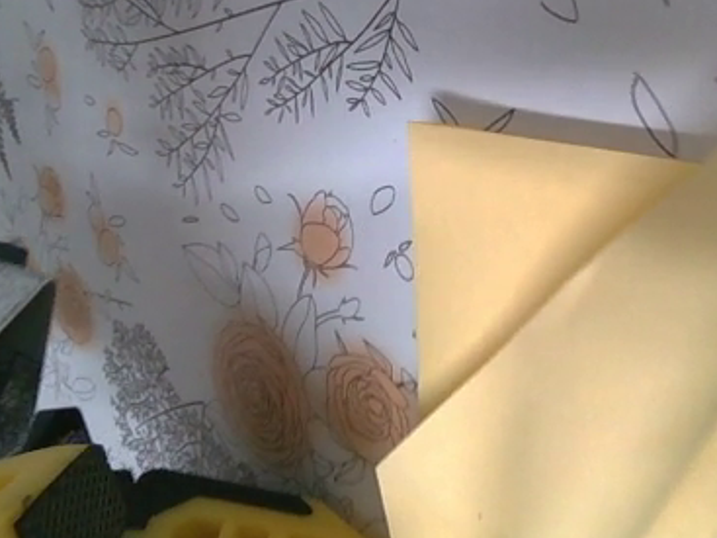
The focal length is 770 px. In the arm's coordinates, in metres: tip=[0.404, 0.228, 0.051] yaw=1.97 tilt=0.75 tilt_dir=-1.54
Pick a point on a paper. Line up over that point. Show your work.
Paper: pixel (628, 386)
Where the gripper would land: (600, 386)
Offset right in the image ≈ 0.005 m
Offset up in the image ≈ 0.001 m
Image right, in the arm's axes = (cos(yaw), sin(yaw)) = (cos(1.97), sin(1.97)) = (-0.389, 0.921)
Image up, in the arm's axes = (-sin(yaw), cos(yaw)) = (-0.921, -0.389)
Move = offset right × image right + offset up × image up = 0.005 × (-0.389, 0.921) + 0.001 × (-0.921, -0.389) = (-0.003, 0.004) m
Target = tip + move = (0.404, 0.228) + (-0.003, 0.004) = (0.401, 0.232) m
Length of the move = √((-0.003)² + 0.004²) = 0.005 m
Already lined up (within 0.02 m)? 0.005 < 0.02, so yes
